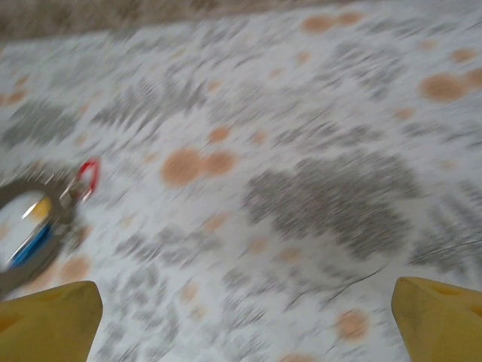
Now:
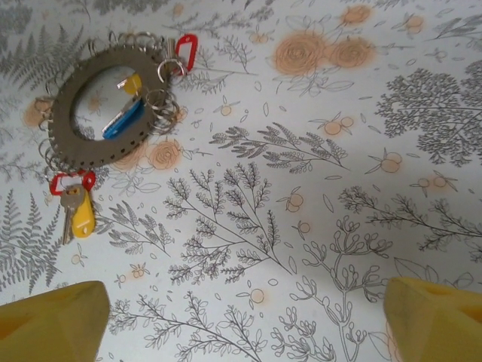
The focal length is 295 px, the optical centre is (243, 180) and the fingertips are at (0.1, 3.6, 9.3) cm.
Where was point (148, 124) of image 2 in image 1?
[58, 242]
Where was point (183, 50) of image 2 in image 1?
[86, 174]
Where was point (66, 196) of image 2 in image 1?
out of view
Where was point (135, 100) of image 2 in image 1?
[44, 222]
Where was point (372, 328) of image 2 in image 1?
out of view
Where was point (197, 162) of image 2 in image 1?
[104, 271]
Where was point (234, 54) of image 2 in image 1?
[130, 173]
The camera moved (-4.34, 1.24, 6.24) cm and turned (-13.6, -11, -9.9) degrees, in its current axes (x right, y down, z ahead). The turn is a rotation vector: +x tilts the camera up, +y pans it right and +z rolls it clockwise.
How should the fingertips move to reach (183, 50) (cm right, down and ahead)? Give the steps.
In image 1: (86, 174)
Lens distortion: small
With the camera's turn undone = (86, 174) rotated by (13.6, 11, 9.9) degrees = (157, 84)
Shift in y = 84 - 50 = 34 px
Pixels from centre = 84 - 180 = -96 px
Depth = (focal length · move down - pixels from centre · move ahead) / shift = (295 · 1.24 - (-96) · 6.24) / 34 = (365.8 - (-599.04)) / 34 = 964.84 / 34 = 28.4 cm
Right of the camera = (x - centre x) · depth / focal length = (183 - 243) · 28.4 / 295 = -5.8 cm
Down from the camera = (y - centre y) · depth / focal length = (50 - 180) · 28.4 / 295 = -12.5 cm
Offset = (right, down, depth) - fingertips = (-5.8, -12.5, 28.4) - (0.1, 3.6, 9.3) = (-5.9, -16.1, 19.1) cm
Between the fingers? no
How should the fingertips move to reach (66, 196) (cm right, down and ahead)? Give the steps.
In image 1: out of view, so can't triangulate
Depth ≈ 26.5 cm
Right of the camera = (x - centre x) · depth / focal length = (66 - 243) · 26.5 / 295 = -15.9 cm
Down from the camera = (y - centre y) · depth / focal length = (196 - 180) · 26.5 / 295 = 1.4 cm
Offset = (right, down, depth) - fingertips = (-15.9, 1.4, 26.5) - (0.1, 3.6, 9.3) = (-16.0, -2.2, 17.2) cm
Between the fingers? no
